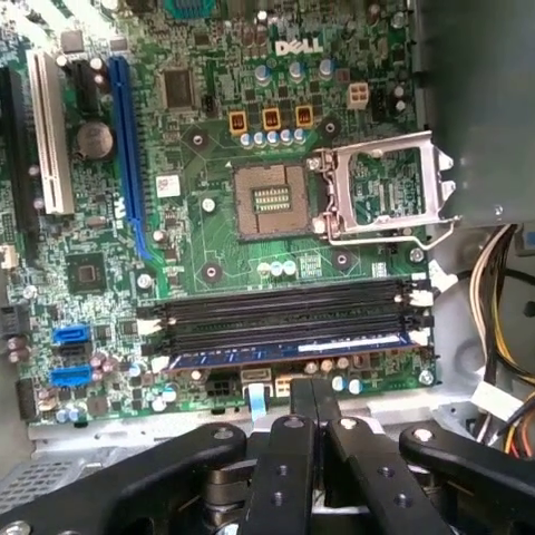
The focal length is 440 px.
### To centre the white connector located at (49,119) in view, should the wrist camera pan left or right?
Left

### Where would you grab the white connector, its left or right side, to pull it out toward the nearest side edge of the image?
Left

